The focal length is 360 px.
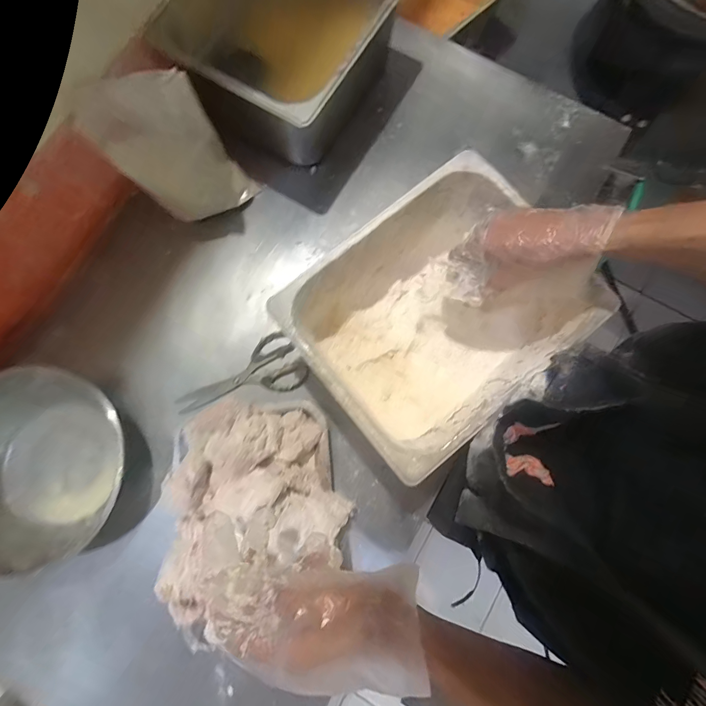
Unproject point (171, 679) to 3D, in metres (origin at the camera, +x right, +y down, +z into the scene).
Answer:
(-0.250, 0.449, 0.491)

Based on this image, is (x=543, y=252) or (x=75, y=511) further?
(x=75, y=511)

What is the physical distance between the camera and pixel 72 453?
0.516m

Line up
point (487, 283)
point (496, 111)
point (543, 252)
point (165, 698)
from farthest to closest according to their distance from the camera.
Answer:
point (496, 111)
point (165, 698)
point (487, 283)
point (543, 252)

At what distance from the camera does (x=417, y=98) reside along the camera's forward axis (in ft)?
2.067

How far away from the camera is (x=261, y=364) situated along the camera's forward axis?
0.550m

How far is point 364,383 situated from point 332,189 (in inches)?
13.27

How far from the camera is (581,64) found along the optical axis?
841mm

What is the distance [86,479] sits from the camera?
1.682 ft

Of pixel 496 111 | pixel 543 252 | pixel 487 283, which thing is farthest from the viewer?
pixel 496 111

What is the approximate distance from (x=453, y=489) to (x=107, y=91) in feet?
2.086

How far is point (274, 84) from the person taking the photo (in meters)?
0.657

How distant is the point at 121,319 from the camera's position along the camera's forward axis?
1.984 feet

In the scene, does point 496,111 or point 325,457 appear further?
point 496,111

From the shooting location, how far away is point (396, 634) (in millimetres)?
246

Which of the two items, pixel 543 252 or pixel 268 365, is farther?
pixel 268 365

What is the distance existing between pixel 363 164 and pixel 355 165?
0.015 m

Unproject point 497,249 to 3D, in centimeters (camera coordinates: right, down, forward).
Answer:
(15.7, -11.3, 38.9)

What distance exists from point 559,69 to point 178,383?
3.708ft

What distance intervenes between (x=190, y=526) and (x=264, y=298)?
1.079 feet

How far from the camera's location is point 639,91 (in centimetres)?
84.5

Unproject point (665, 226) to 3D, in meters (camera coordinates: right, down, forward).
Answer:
(0.273, -0.111, 0.311)

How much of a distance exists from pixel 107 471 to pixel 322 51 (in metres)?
0.770
